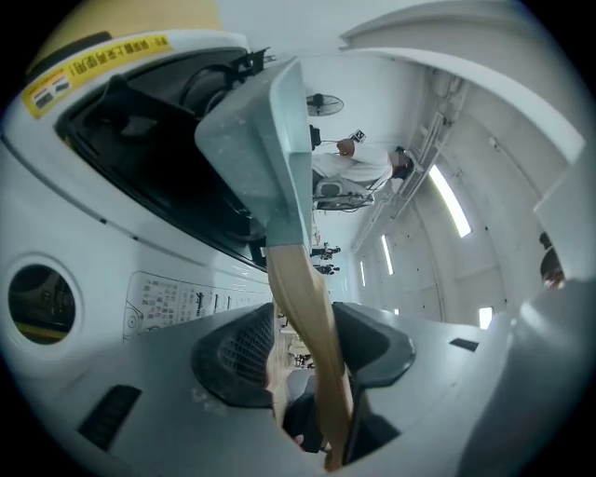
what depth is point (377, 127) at ~2161 millimetres.
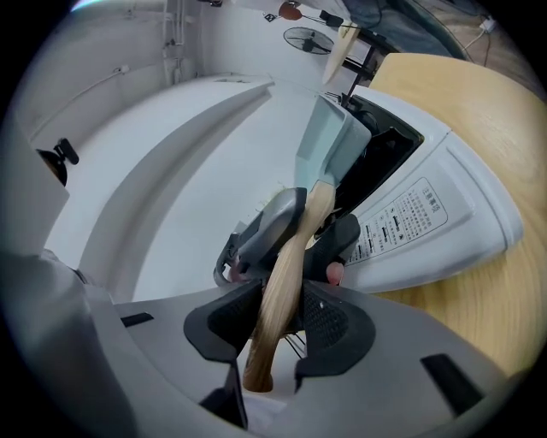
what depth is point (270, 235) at ~84 millimetres.
